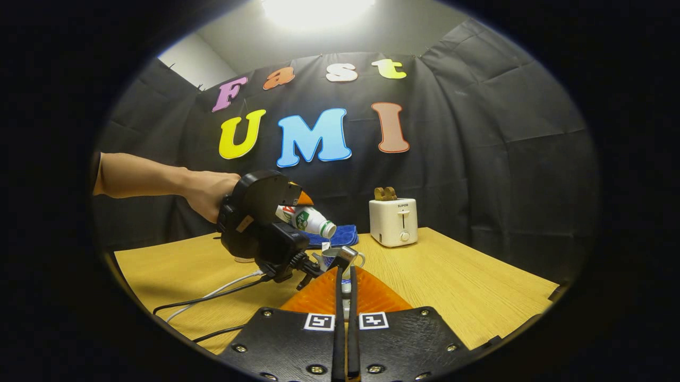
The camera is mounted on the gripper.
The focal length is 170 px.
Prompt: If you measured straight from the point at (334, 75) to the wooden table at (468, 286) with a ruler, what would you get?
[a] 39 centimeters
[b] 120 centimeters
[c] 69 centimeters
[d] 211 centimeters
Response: [b] 120 centimeters

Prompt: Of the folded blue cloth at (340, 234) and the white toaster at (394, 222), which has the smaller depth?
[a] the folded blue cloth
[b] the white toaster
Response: [b] the white toaster

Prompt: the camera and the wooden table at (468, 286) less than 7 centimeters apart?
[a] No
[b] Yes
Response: [a] No

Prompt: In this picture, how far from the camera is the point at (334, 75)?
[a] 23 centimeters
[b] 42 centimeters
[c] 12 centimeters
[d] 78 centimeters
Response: [d] 78 centimeters

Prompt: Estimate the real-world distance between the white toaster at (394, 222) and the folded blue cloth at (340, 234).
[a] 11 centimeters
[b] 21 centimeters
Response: [b] 21 centimeters

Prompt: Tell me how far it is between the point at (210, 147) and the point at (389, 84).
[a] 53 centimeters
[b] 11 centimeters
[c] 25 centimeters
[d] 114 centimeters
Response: [d] 114 centimeters

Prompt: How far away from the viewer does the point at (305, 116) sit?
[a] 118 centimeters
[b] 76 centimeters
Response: [b] 76 centimeters

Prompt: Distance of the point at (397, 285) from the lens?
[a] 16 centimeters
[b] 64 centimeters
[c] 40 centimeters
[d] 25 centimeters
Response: [d] 25 centimeters

